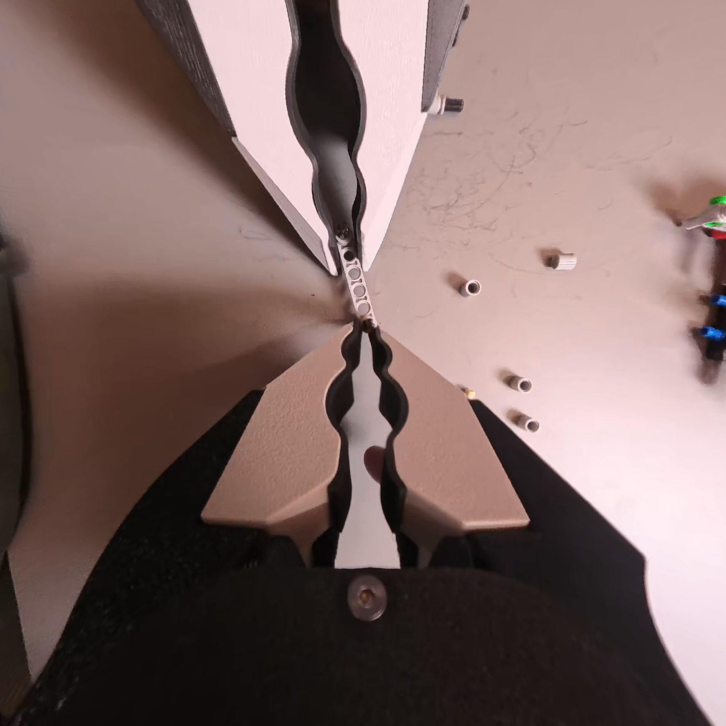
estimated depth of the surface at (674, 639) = 6.9 inches
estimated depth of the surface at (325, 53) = 6.0 inches
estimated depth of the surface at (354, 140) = 4.5 inches
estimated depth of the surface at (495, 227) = 6.3 inches
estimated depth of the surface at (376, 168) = 4.6 inches
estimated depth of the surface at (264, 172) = 4.6 inches
